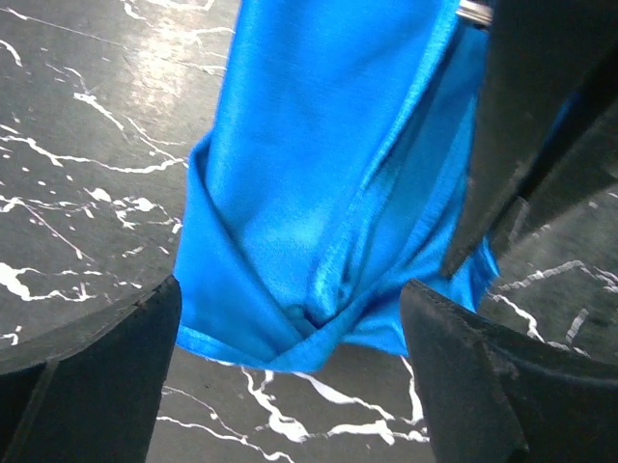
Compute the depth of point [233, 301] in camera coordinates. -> 171 millimeters
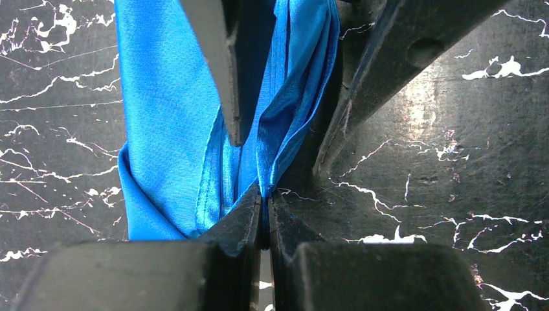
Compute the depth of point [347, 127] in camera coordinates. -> 106 millimeters
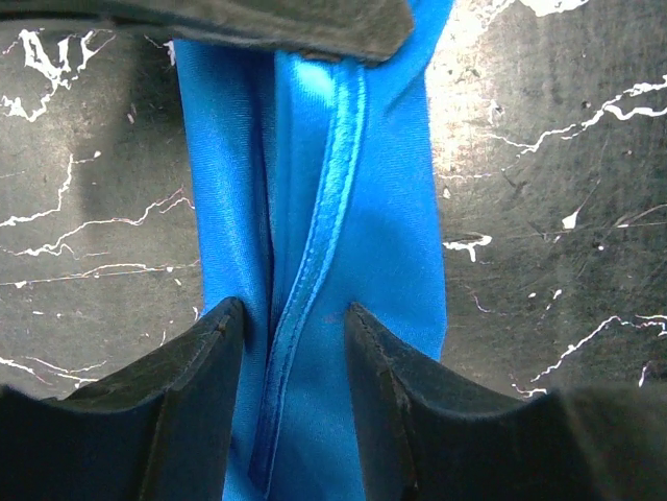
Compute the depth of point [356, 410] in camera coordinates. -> 115 millimeters
